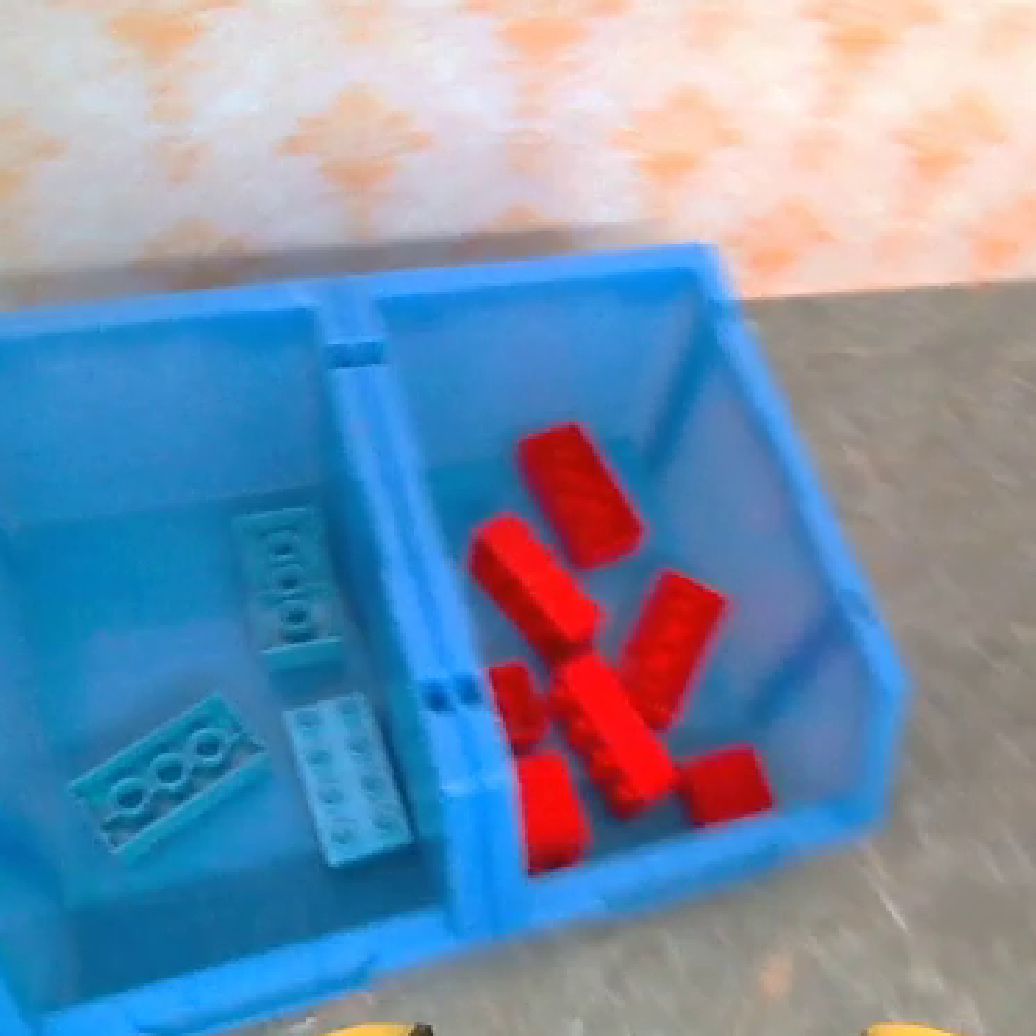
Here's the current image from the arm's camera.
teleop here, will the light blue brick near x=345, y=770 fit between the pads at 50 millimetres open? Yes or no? yes
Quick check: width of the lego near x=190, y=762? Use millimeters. 37 millimetres
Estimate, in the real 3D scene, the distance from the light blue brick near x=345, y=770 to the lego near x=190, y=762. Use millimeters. 57 millimetres
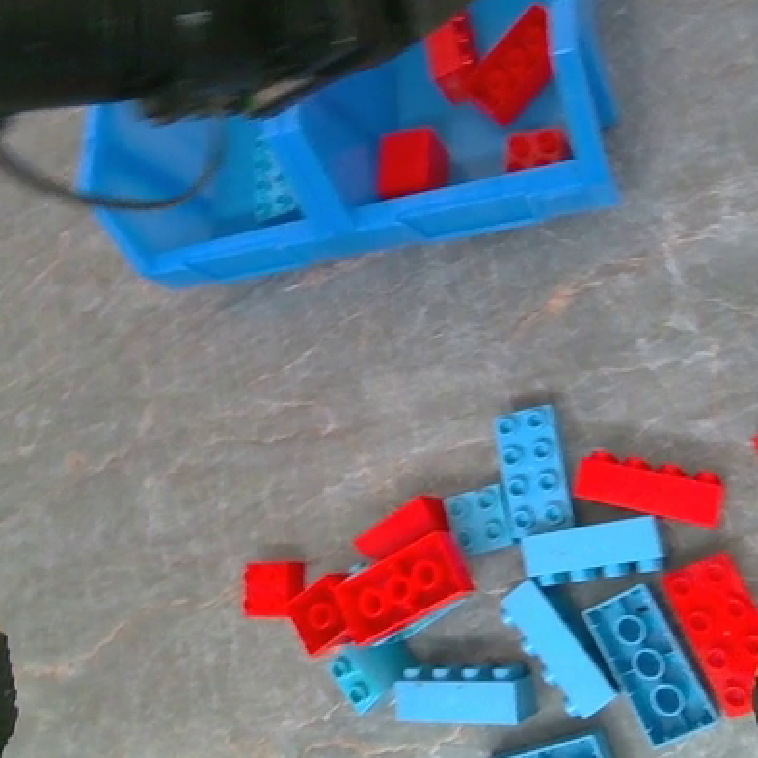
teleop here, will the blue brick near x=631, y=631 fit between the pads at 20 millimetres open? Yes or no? no
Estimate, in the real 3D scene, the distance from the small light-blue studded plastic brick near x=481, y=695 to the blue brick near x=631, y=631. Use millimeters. 77 millimetres
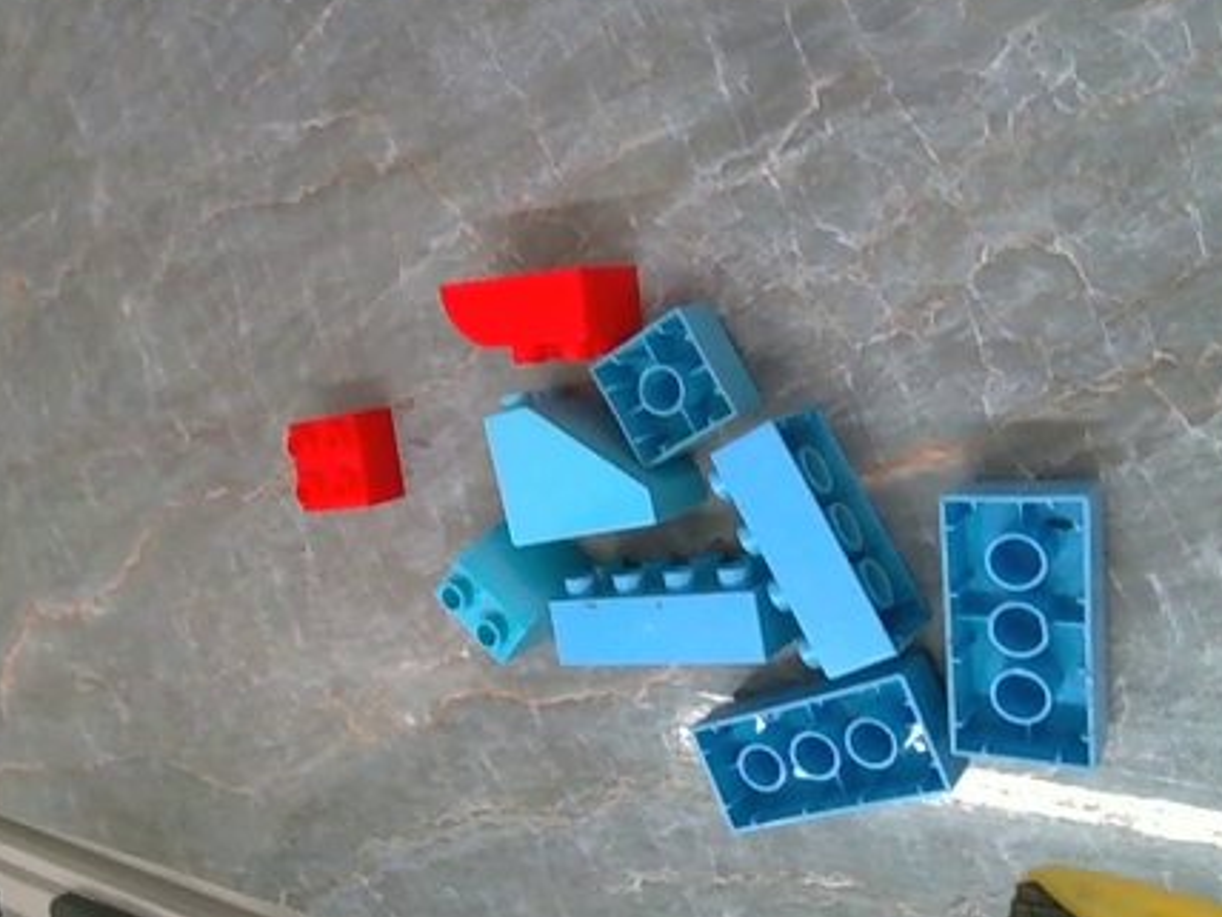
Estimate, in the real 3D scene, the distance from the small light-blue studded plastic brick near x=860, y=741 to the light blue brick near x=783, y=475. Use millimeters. 72 millimetres
